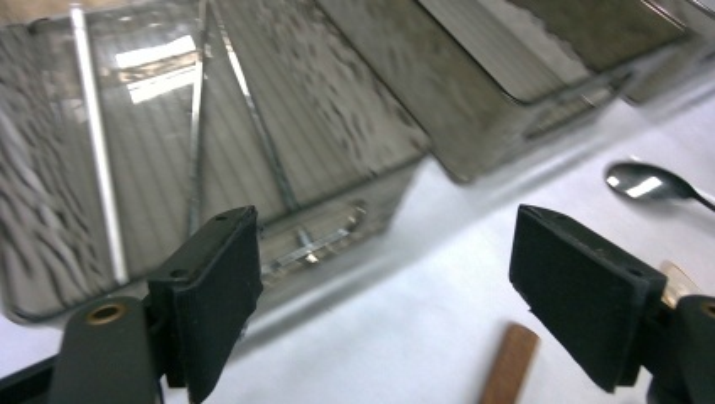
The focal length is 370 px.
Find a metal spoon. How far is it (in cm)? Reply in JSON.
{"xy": [641, 180], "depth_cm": 25.3}
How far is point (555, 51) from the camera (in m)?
0.297
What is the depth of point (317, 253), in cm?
18.6
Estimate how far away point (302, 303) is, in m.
0.189
